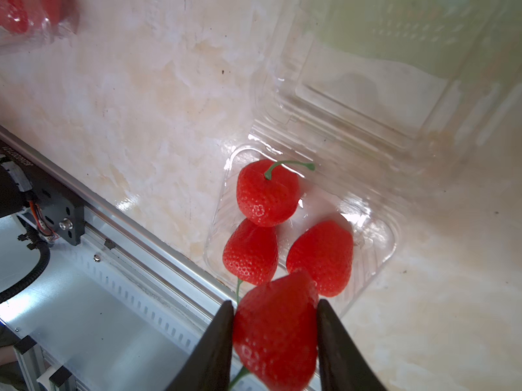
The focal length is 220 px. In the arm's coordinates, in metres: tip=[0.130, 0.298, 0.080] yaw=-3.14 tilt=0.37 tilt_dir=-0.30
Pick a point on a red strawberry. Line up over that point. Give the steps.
Red strawberry: pixel (277, 334)
Spot straight below the gripper: (272, 316)
Error right in the picture: about 0.007 m
Error up in the picture: about 0.010 m, ignoring height (the point only appears below the landing spot because of the viewpoint)
Picture right, in the arm's axes = (cos(yaw), sin(yaw)) = (cos(-3.14), sin(-3.14)) = (-1.000, -0.002)
Picture up, in the arm's axes = (-sin(yaw), cos(yaw)) = (0.002, -1.000)
Move = error right * picture right + error up * picture up = 0.007 * (-1.000, -0.002) + 0.010 * (0.002, -1.000) = (-0.007, -0.010) m
New position = tip + move = (0.130, 0.298) + (-0.007, -0.010) = (0.123, 0.288) m
Length of the move = sqrt((-0.007)^2 + (-0.010)^2) = 0.012 m
Lined up to begin with (within 0.02 m)? 0.012 < 0.02, so yes
